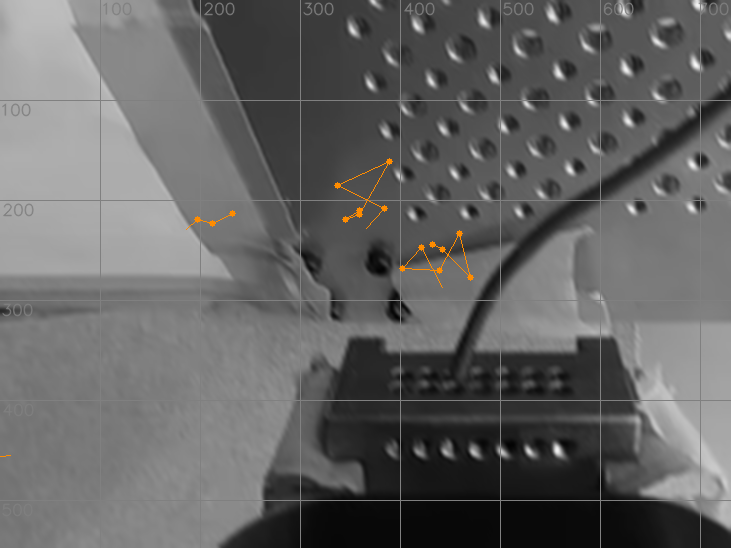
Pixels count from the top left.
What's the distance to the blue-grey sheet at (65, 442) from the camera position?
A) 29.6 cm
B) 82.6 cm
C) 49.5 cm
C
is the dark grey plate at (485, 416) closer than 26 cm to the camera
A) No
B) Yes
B
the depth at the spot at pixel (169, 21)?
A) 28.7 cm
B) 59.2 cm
A
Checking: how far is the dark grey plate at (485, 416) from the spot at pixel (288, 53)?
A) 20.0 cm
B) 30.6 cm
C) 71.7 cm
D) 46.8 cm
A
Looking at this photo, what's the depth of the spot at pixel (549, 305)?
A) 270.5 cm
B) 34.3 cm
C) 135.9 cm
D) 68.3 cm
B
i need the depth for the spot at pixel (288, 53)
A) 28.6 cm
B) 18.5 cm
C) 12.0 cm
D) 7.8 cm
A
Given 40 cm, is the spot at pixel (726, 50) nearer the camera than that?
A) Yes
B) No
A
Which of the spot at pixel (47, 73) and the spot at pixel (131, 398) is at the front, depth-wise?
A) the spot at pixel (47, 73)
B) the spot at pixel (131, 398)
A
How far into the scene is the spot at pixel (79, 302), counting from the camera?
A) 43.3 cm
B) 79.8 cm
A
